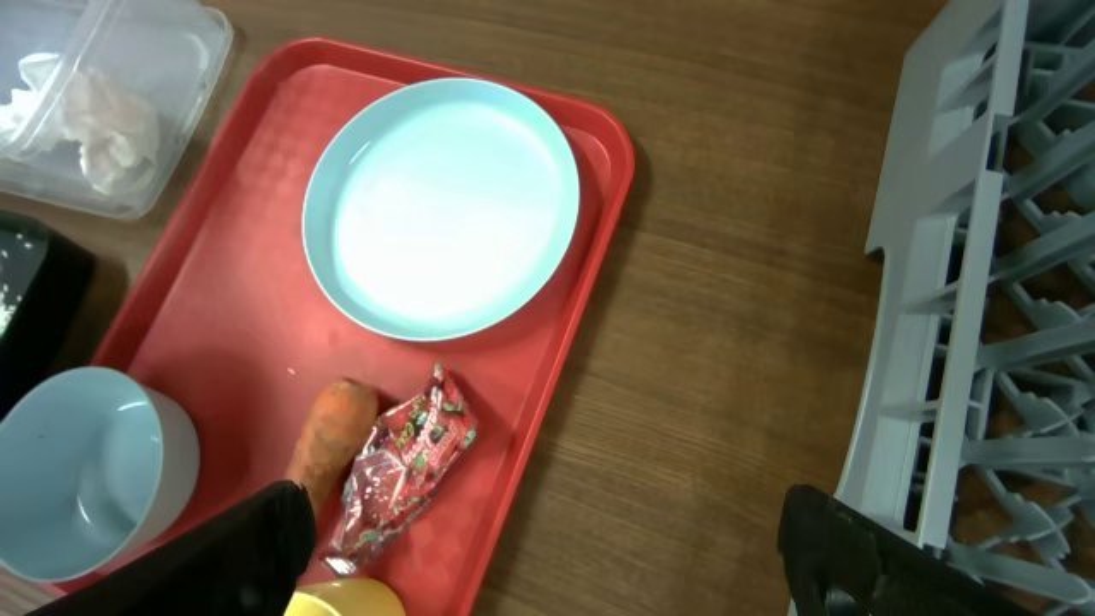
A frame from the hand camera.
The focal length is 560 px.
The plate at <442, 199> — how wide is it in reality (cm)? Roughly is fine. 18 centimetres
